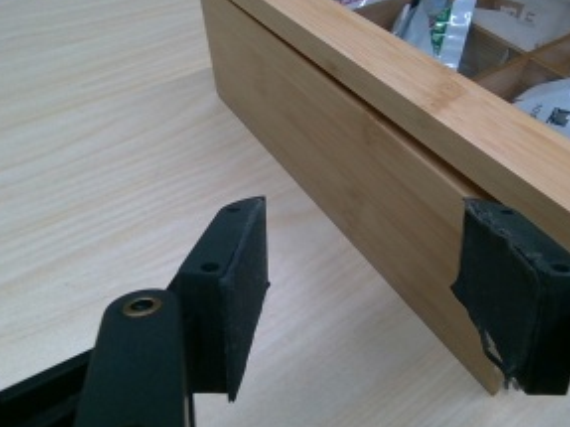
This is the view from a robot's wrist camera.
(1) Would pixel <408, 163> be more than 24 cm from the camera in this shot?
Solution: No.
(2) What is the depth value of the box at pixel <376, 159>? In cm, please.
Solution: 15.5 cm.
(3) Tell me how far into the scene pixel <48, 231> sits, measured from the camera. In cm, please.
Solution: 21.9 cm.
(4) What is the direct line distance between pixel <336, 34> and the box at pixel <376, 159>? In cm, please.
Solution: 4.8 cm.
